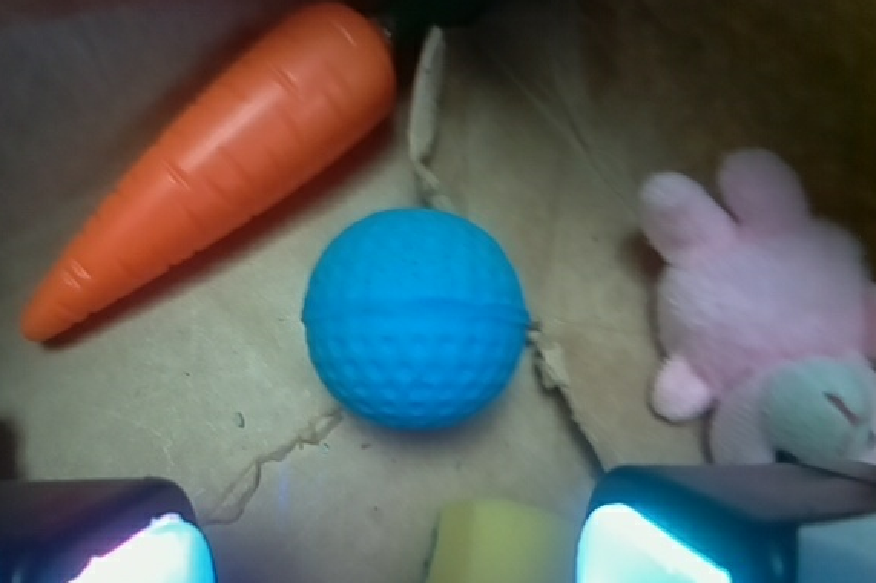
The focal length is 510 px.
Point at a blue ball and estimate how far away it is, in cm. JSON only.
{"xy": [413, 309], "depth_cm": 7.5}
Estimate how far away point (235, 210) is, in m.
0.103
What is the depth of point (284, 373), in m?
0.107
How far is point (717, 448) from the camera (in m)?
0.103
